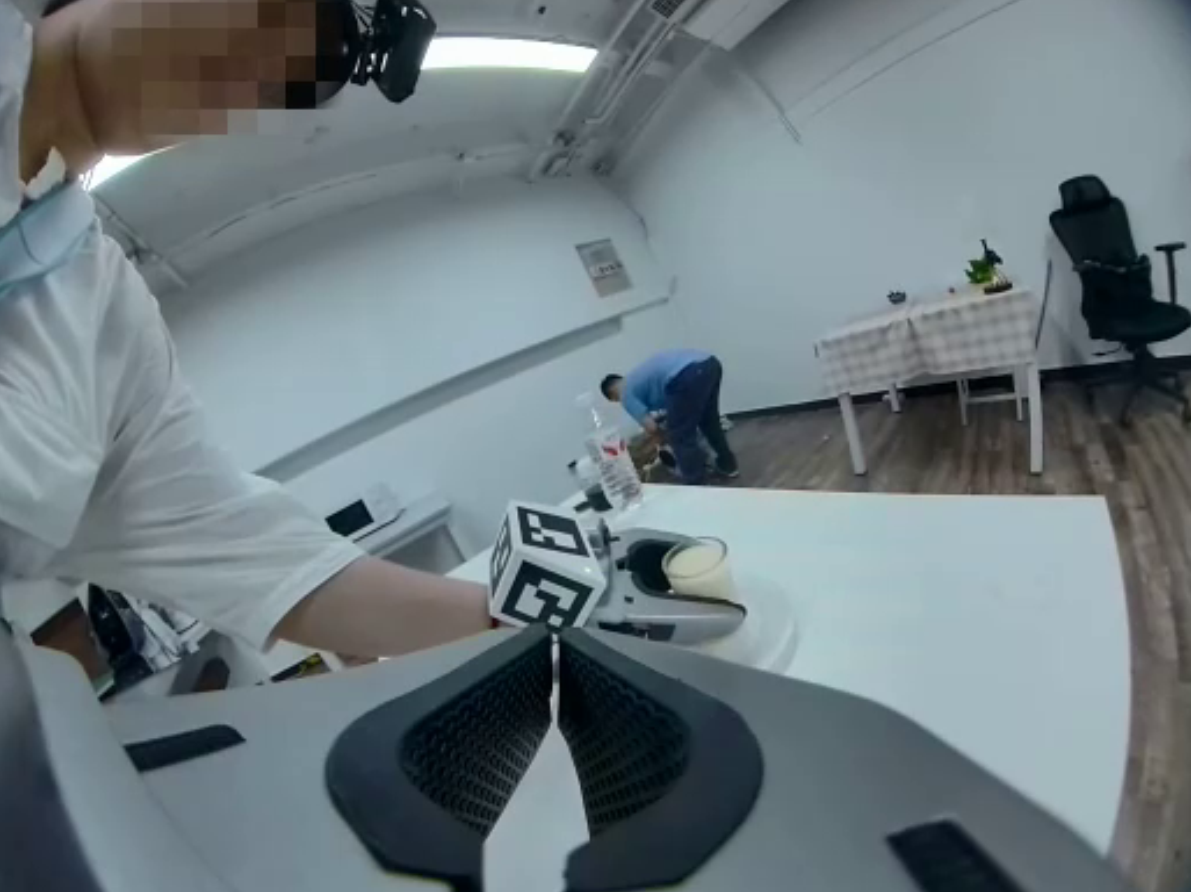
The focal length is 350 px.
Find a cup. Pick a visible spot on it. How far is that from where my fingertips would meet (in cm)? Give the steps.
Where the fingertips would meet: at (530, 618), depth ≈ 10.7 cm
Cup: at (695, 567), depth ≈ 26.0 cm
Ahead = object depth − fingertip depth = 26.0 − 10.7 = 15.3 cm
Right of the fingertips ≈ 12.0 cm
Down from the fingertips ≈ 3.8 cm
Straight-line distance = √(ahead² + right² + down²) = √(15.3² + 12.0² + 3.8²) = 19.8 cm
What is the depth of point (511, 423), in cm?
276.5
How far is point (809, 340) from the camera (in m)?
2.362
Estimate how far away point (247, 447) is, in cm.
197.5
